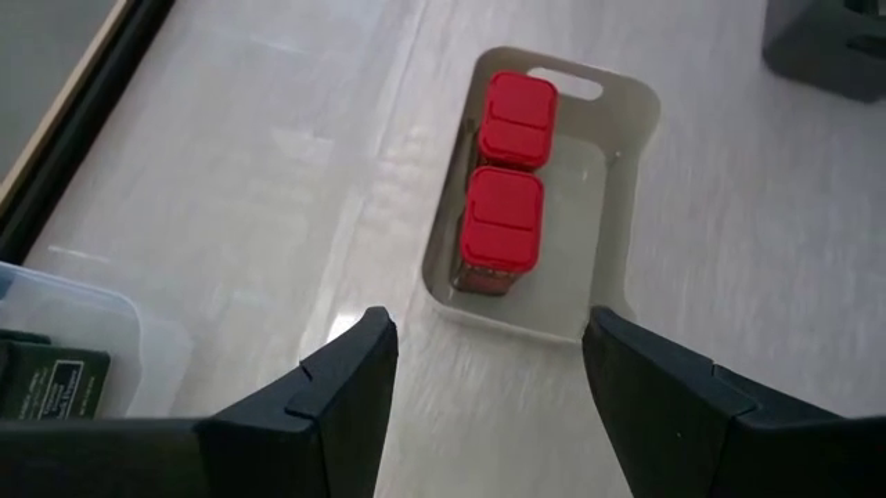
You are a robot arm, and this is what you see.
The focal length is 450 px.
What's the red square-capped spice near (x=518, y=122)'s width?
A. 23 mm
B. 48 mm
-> B
